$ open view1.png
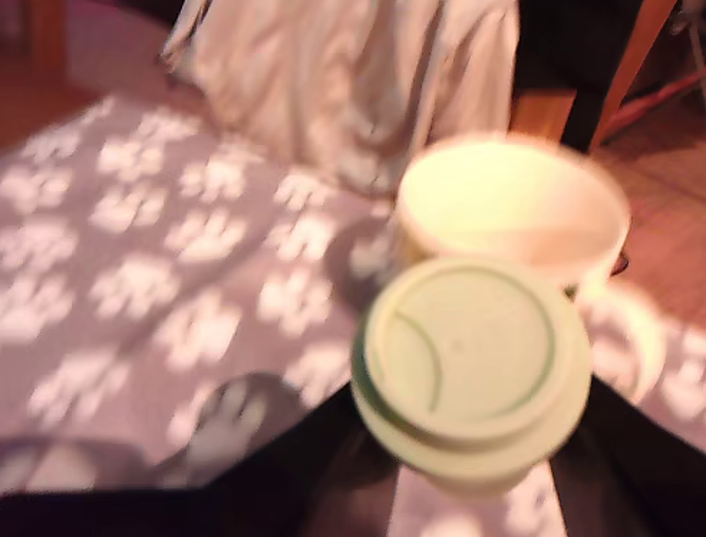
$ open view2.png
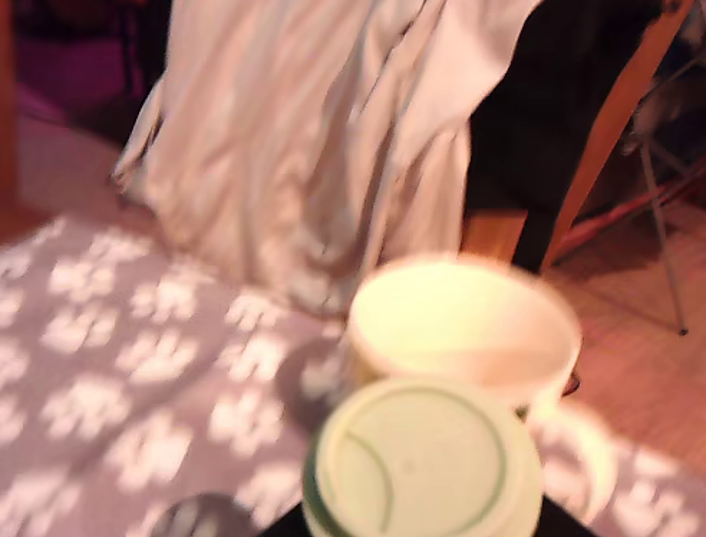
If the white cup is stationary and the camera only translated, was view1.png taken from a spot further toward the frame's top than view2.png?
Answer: no
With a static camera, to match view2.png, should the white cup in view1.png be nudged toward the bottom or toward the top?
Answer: toward the bottom
